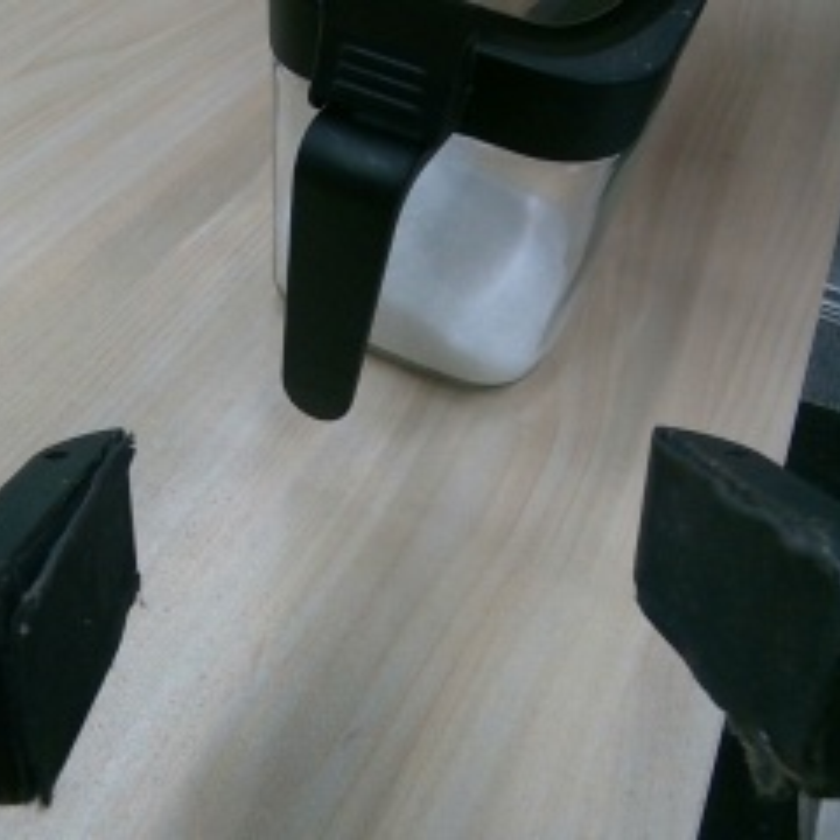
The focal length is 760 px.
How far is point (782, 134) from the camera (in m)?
0.263
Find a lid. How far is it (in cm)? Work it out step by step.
Position in the image: (537, 75)
Endpoints: (309, 80), (666, 80)
Span in the image = 666 - 309 = 357 px
Physical span ≈ 5.9 cm
Distance = focal length × physical span / span in the image = 760 × 5.9 / 357 = 12.6 cm
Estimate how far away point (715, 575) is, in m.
0.082
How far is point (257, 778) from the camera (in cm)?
13.3
